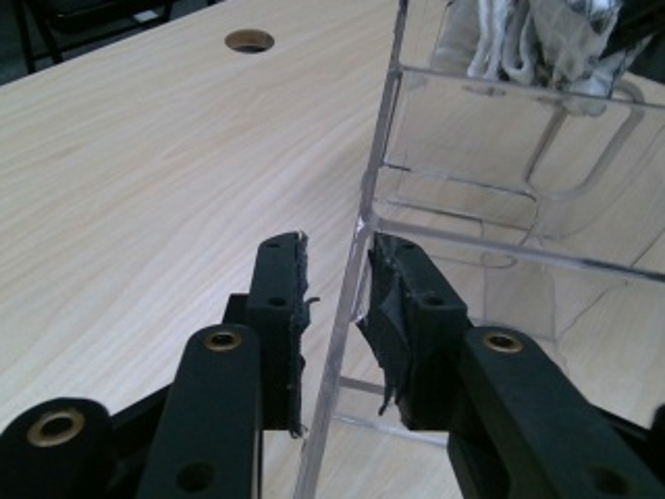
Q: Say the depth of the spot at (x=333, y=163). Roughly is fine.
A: 0.34 m
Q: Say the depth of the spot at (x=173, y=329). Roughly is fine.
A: 0.24 m
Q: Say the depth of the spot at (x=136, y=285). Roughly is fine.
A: 0.26 m
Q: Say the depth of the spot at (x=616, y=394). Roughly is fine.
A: 0.25 m
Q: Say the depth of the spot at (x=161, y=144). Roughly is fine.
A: 0.34 m
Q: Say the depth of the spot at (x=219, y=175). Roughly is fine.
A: 0.32 m
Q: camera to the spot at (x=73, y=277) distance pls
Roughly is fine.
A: 0.26 m
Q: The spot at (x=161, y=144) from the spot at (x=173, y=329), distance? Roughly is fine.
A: 0.16 m
